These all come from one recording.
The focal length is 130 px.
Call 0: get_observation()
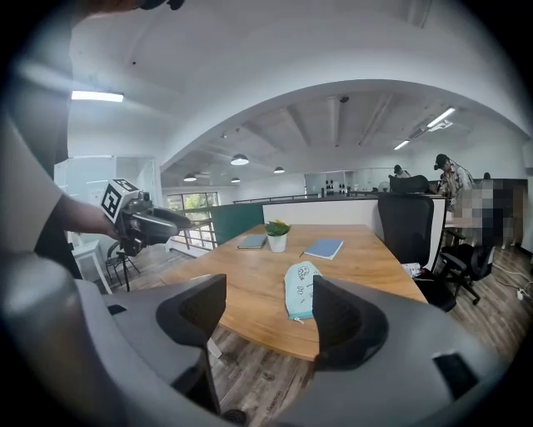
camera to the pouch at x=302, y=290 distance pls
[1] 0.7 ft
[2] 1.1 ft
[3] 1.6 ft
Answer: [2] 1.1 ft
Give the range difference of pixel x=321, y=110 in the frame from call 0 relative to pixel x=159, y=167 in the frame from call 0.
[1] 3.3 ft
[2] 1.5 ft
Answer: [2] 1.5 ft
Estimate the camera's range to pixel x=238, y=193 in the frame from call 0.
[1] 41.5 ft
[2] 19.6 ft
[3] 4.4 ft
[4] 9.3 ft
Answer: [2] 19.6 ft
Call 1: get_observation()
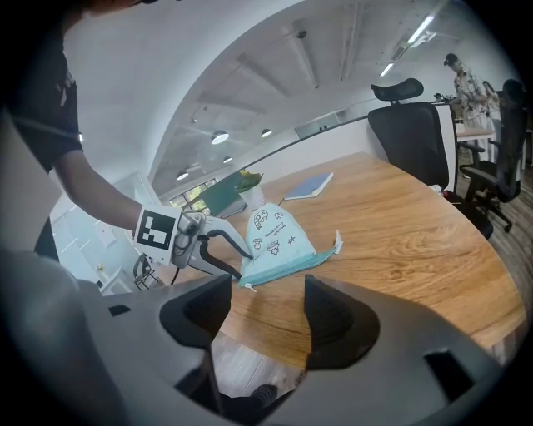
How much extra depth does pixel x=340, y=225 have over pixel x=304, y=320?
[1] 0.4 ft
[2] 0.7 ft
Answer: [1] 0.4 ft
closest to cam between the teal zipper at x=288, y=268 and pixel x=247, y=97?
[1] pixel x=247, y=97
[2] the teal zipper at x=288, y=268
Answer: [2] the teal zipper at x=288, y=268
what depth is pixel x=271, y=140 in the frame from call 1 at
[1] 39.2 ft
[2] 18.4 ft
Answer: [2] 18.4 ft
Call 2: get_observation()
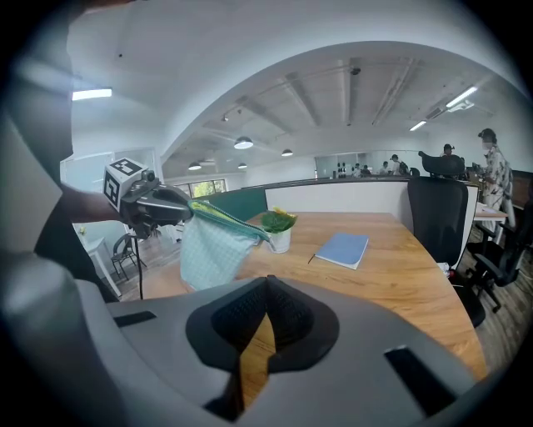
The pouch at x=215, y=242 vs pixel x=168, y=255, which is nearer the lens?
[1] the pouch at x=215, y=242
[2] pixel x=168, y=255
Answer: [1] the pouch at x=215, y=242
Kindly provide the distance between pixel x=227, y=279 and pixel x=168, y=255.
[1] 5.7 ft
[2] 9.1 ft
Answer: [2] 9.1 ft
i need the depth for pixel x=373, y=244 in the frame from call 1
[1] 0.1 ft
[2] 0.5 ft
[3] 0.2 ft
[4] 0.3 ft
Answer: [2] 0.5 ft
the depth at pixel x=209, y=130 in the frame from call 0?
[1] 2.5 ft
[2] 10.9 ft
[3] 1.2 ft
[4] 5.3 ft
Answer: [4] 5.3 ft
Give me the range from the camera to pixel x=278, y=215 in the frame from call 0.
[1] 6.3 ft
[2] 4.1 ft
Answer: [2] 4.1 ft
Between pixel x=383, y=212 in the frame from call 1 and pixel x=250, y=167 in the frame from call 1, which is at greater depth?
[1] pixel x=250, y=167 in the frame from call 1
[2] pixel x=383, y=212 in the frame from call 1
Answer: [1] pixel x=250, y=167 in the frame from call 1
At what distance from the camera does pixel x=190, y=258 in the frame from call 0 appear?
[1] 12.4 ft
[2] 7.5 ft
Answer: [2] 7.5 ft
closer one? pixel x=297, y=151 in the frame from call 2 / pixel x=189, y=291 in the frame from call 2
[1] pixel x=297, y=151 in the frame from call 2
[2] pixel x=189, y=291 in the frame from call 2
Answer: [2] pixel x=189, y=291 in the frame from call 2
